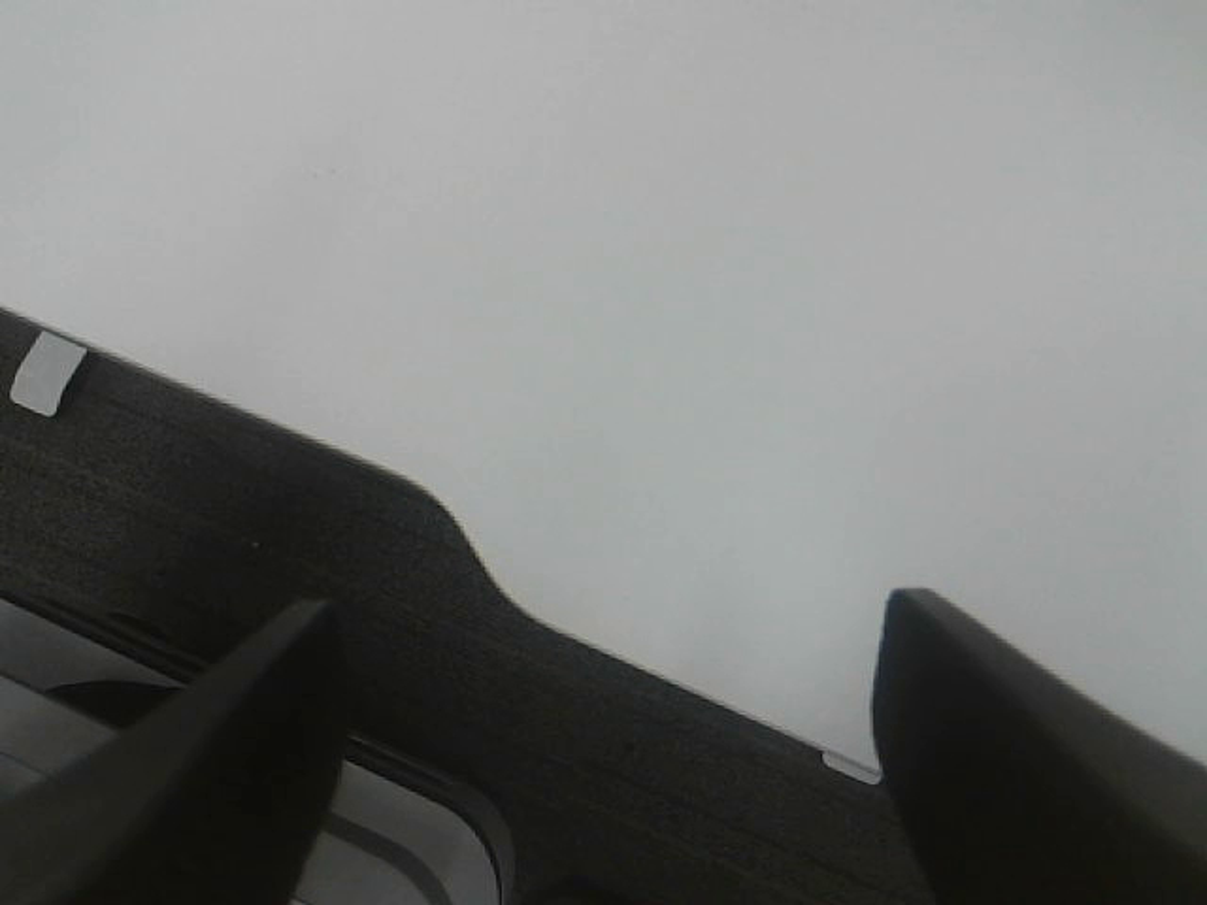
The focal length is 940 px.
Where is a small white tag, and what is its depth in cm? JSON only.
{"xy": [48, 368], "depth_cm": 112.0}
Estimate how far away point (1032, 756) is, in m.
0.08
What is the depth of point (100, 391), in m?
1.13
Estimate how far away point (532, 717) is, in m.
1.06
